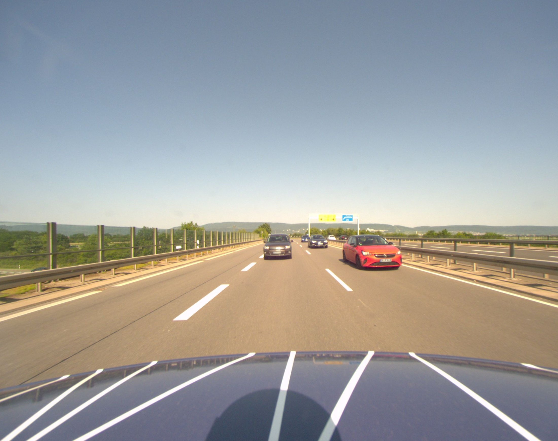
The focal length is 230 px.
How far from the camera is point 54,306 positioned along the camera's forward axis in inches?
245

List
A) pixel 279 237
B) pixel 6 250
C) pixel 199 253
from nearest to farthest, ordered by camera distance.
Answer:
pixel 6 250 → pixel 279 237 → pixel 199 253

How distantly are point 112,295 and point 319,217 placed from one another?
6560 cm

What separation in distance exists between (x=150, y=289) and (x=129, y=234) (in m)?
5.66

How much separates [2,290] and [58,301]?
106cm

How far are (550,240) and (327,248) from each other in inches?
731

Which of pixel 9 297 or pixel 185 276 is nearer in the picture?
pixel 9 297

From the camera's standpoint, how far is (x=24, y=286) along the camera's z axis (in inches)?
244

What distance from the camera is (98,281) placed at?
8990 mm

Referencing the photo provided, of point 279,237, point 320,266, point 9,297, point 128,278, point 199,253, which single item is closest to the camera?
point 9,297

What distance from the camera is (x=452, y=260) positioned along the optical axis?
317 inches

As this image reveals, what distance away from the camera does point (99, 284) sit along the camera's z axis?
8516mm

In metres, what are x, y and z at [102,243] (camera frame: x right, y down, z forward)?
(-7.48, 1.00, 10.33)

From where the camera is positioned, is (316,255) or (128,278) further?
(316,255)

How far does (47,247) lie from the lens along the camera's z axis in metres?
8.26

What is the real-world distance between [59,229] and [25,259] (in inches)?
53.6

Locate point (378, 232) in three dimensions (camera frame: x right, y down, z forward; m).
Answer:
(23.09, 2.79, 51.65)

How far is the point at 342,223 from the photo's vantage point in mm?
70234

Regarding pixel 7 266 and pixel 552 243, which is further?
pixel 552 243

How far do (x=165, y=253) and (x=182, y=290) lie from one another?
905 cm

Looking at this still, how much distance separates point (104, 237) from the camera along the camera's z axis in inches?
413

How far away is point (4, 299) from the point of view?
21.3 ft

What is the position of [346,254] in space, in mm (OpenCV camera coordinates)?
(3402, 1687, 11209)
